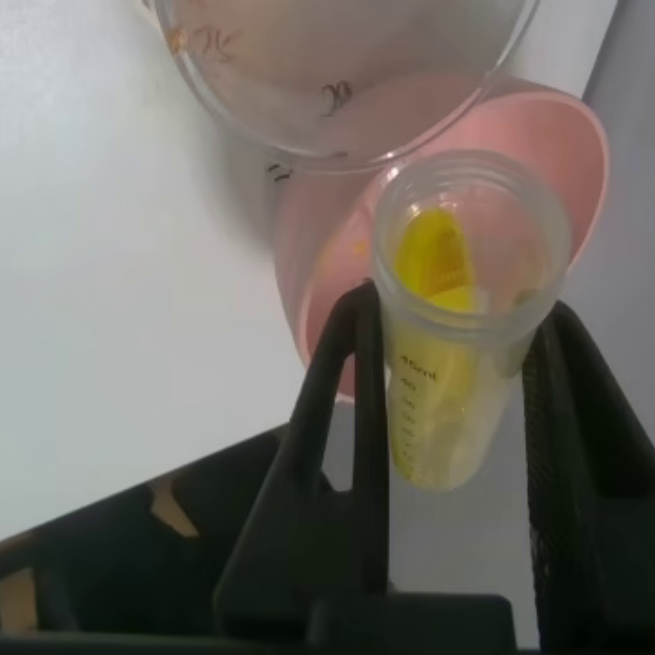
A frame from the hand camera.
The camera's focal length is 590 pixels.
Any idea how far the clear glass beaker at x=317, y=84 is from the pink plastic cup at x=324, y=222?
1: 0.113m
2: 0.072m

2

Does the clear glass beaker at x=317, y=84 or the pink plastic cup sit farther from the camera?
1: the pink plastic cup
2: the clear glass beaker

2

